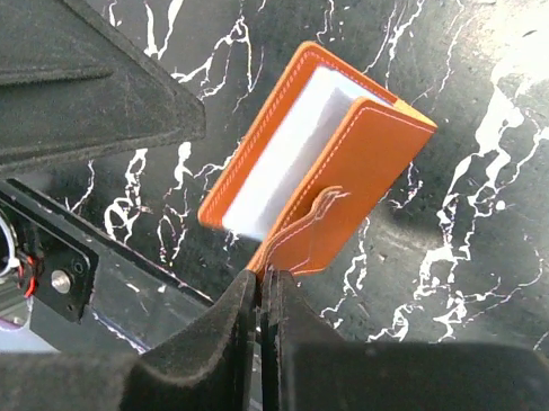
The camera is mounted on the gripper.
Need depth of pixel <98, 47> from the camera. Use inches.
5.1 in
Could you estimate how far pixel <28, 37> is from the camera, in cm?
11.9 cm
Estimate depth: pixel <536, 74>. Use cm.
20.5 cm
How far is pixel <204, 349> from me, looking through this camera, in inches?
3.1 in
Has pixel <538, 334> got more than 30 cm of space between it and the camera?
no
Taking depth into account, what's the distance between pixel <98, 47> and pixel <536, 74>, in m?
0.189 m
